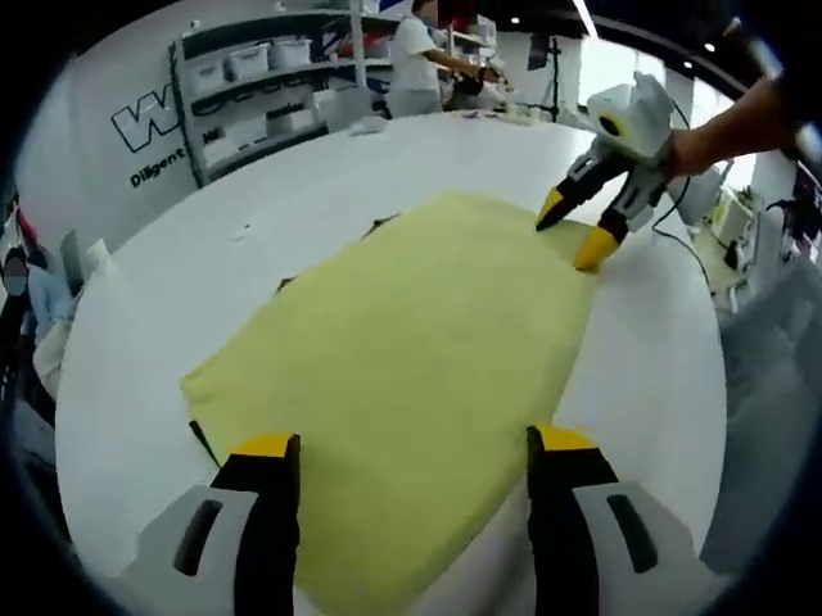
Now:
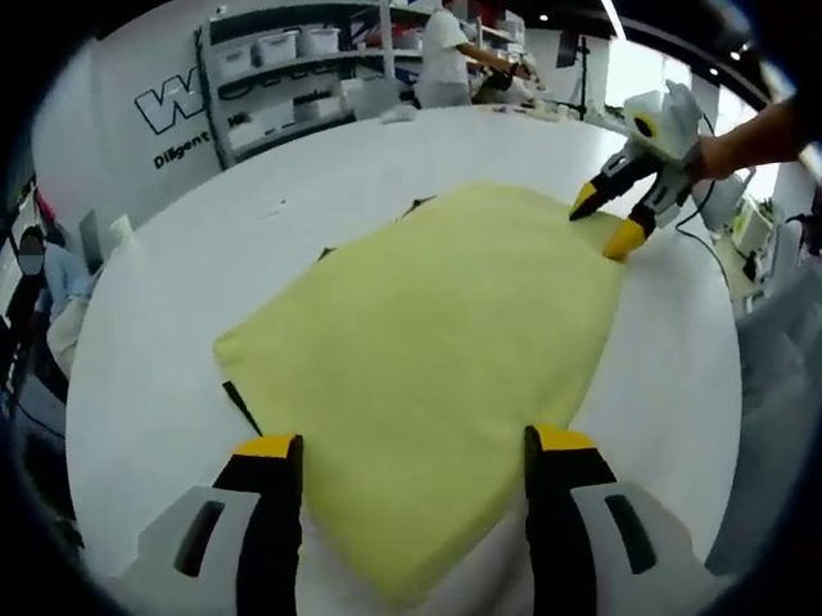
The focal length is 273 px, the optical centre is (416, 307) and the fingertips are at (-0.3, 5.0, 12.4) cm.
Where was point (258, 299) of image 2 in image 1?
[224, 332]
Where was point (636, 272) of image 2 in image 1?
[609, 280]
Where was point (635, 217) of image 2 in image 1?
[604, 224]
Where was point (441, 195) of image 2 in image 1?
[406, 211]
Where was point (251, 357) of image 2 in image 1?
[219, 392]
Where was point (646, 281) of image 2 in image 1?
[620, 288]
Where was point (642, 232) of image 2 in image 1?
[613, 240]
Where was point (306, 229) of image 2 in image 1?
[276, 251]
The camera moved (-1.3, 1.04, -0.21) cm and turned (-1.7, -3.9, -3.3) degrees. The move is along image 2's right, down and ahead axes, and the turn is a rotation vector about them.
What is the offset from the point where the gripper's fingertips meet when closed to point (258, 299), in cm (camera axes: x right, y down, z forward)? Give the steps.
In image 1: (224, 332)
Lens distortion: too large to triangulate
Depth: about 20.1 cm
Right of the camera: about -13.1 cm
Down from the camera: about -0.6 cm
Offset = (right, down, depth) - fingertips = (-13.1, -0.6, 20.1) - (-0.3, 5.0, 12.4) = (-12.8, -5.6, 7.7) cm
Would the fingertips close on that exact spot? no
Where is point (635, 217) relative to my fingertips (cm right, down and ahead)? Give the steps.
In image 1: (604, 224)
Lens distortion: too large to triangulate
Depth: about 18.4 cm
Right of the camera: about 20.5 cm
Down from the camera: about -8.4 cm
Offset = (right, down, depth) - fingertips = (20.5, -8.4, 18.4) - (-0.3, 5.0, 12.4) = (20.8, -13.4, 6.0) cm
Would the fingertips close on that exact spot? no
